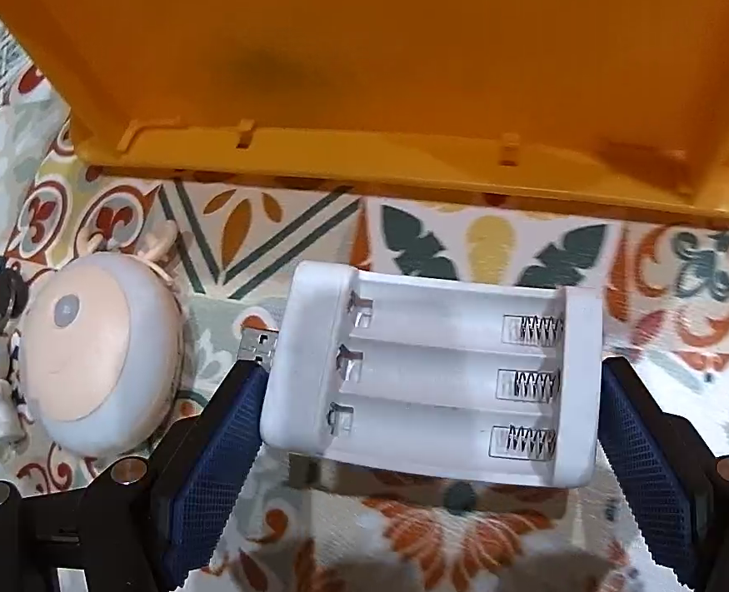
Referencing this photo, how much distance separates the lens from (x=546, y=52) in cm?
11.2

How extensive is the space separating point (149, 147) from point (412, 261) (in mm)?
117

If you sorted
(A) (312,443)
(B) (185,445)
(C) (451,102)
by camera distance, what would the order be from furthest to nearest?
(C) (451,102) > (A) (312,443) > (B) (185,445)

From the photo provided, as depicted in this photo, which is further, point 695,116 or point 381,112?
point 381,112

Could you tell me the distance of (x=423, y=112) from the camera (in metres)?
0.15

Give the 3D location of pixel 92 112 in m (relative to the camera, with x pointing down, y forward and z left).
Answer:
(-0.067, 0.173, 0.109)

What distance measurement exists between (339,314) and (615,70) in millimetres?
93

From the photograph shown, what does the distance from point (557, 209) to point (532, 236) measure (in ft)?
0.04

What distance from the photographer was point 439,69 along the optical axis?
13.0cm

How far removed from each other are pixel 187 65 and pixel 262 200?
5.9 centimetres

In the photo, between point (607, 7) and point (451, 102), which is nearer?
point (607, 7)

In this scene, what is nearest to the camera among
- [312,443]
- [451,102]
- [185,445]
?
[185,445]

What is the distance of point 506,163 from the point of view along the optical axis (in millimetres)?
154

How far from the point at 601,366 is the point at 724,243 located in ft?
0.29

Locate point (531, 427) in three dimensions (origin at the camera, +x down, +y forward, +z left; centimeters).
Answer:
(3.0, 10.8, -3.6)

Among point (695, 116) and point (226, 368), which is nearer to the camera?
point (695, 116)

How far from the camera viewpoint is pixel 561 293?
0.11 metres

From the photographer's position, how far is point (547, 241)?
0.525 feet

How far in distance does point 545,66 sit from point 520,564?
0.14 meters

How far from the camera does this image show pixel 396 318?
0.402ft

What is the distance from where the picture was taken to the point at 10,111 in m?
0.26

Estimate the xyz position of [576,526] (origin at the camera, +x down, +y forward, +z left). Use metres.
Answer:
(0.068, 0.129, -0.058)

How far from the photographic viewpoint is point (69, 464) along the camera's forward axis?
0.17 meters
